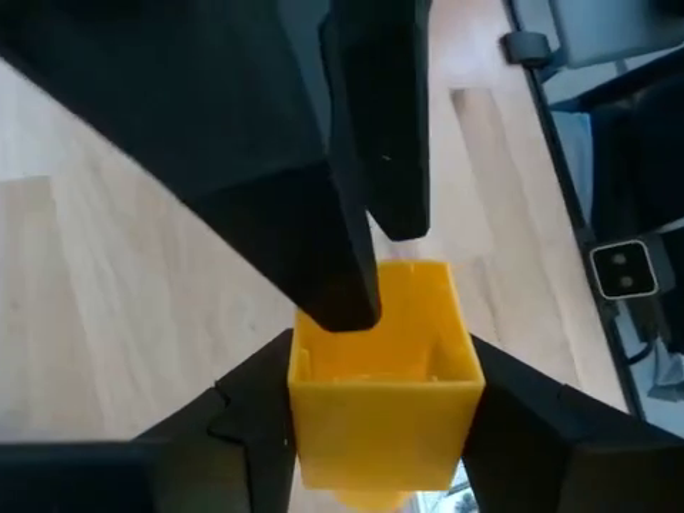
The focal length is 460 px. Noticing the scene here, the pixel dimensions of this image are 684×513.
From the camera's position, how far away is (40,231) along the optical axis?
22.5cm

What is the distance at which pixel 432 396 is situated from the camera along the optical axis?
0.074m

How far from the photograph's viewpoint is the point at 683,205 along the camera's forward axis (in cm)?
62.9

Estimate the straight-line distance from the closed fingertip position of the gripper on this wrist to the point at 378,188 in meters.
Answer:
0.041

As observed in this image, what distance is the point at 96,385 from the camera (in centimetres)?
22.2

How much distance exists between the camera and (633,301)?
14.69 inches

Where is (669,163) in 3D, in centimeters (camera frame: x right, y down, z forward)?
(45.1, -12.9, 64.8)

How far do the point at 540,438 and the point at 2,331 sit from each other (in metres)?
0.237

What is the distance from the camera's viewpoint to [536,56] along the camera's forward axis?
0.411 m

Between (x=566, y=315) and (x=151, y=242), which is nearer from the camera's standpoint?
(x=151, y=242)

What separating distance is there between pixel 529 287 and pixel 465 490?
0.161 meters

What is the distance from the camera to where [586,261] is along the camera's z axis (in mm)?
391

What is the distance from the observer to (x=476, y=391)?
0.075m

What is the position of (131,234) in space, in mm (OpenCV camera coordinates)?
(-113, -12, 244)

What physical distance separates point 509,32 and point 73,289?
0.402 metres

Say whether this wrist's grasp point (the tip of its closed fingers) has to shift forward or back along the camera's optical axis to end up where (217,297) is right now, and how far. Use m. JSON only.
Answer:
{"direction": "forward", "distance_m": 0.147}

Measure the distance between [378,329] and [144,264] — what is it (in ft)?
0.590

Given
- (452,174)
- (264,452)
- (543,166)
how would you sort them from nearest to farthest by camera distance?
1. (264,452)
2. (452,174)
3. (543,166)

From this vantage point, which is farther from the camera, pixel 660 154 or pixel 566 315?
pixel 660 154

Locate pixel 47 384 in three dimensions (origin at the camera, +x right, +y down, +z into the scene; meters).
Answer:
(-0.141, 0.061, 0.214)

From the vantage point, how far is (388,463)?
3.33 inches

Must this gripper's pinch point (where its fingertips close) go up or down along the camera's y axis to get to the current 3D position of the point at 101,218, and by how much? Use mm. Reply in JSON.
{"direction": "up", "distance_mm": 40}

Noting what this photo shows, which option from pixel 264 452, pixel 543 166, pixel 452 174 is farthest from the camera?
pixel 543 166

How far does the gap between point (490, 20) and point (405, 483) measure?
1.375ft

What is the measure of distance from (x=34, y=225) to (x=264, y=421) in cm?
21.6

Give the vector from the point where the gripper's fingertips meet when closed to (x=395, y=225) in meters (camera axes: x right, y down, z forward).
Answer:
(0.008, -0.029, 0.018)

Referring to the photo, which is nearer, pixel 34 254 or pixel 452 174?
pixel 34 254
